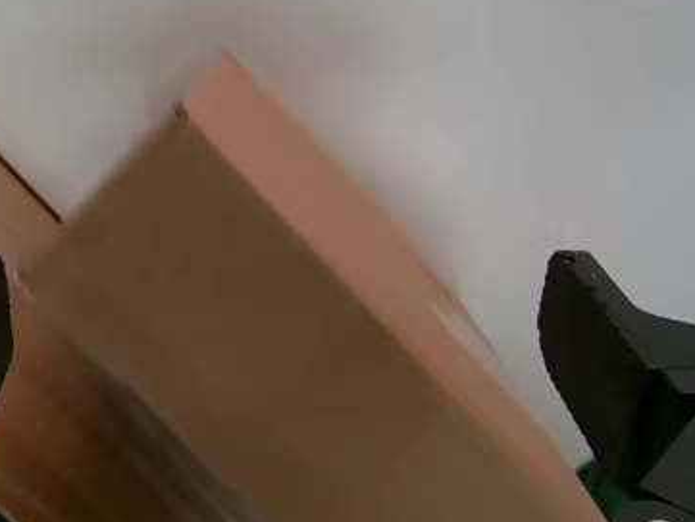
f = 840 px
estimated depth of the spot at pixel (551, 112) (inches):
15.9
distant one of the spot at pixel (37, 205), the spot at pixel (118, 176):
spot at pixel (37, 205)
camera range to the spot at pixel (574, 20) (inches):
15.3
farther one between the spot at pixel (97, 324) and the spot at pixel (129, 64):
spot at pixel (129, 64)
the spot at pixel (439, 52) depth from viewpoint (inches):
15.1
